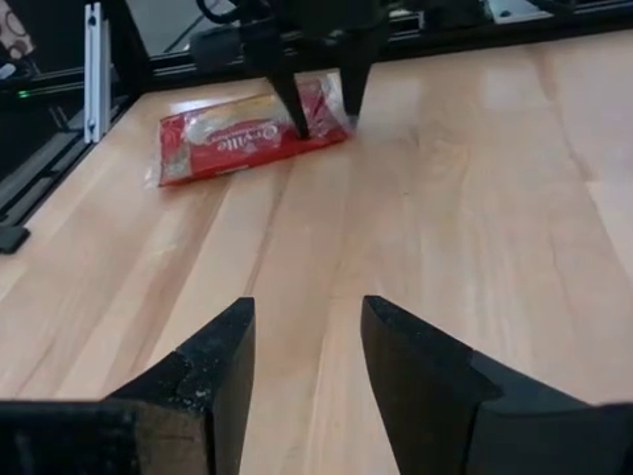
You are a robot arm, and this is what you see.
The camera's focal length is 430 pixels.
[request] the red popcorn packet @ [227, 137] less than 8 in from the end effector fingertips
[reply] no
